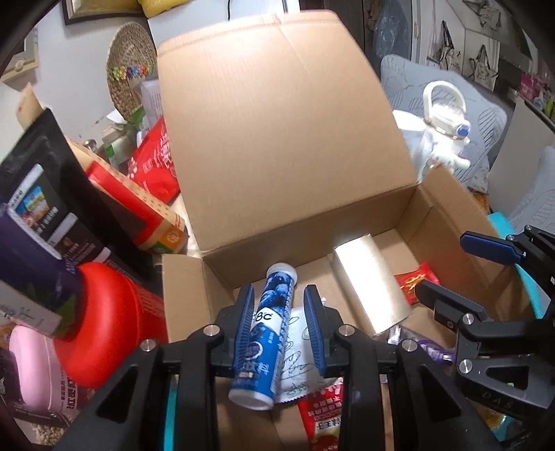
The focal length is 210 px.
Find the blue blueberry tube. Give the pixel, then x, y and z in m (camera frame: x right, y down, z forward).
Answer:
(267,333), at (-0.006, 0.071, 0.141)

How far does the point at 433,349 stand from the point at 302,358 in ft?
0.409

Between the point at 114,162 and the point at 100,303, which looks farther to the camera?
the point at 114,162

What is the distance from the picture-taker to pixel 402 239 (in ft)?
0.816

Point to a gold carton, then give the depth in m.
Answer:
(371, 288), 0.185 m

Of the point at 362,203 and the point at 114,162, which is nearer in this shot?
the point at 362,203

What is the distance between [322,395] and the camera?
0.158 metres

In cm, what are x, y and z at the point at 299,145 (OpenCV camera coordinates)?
(1.9, -7.6, 17.0)

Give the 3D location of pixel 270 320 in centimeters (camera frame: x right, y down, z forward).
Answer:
(-0.5, 6.5, 15.2)

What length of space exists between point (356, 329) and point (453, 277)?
183 millimetres

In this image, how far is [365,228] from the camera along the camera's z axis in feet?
0.744

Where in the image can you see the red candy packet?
[415, 281]

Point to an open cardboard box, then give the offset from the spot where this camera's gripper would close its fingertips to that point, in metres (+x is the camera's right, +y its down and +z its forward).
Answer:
(278,139), offset (0.001, -0.115, 0.037)

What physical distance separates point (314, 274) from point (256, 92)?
19.9 centimetres

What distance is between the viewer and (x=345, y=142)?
0.571 feet

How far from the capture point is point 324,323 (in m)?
0.084

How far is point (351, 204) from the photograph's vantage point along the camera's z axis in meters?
0.182

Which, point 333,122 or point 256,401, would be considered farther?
point 333,122

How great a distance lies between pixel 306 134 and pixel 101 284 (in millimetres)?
197

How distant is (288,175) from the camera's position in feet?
0.564

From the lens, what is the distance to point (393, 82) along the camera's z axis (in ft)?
1.502
